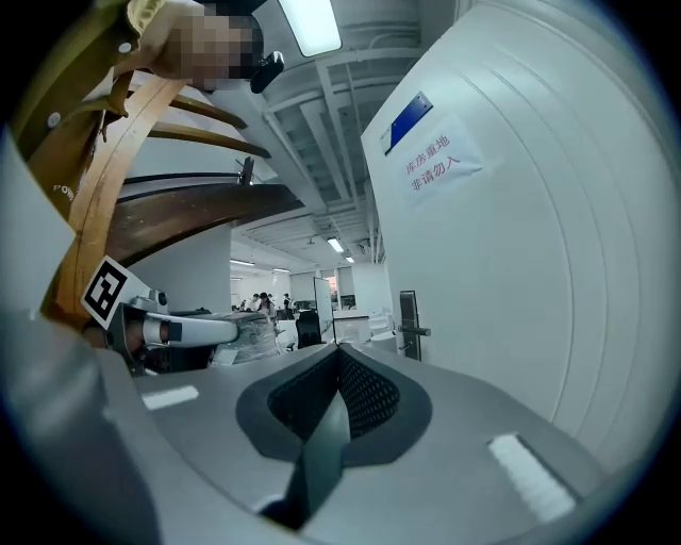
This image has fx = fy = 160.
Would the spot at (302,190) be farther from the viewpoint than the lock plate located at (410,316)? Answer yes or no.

yes

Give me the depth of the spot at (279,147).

108.5 centimetres

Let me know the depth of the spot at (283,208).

215.6 centimetres

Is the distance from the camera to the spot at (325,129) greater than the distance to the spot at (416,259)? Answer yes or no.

yes

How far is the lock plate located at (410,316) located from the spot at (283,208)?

220.2 centimetres

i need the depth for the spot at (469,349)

35.3 centimetres

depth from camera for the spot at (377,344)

276.3 centimetres

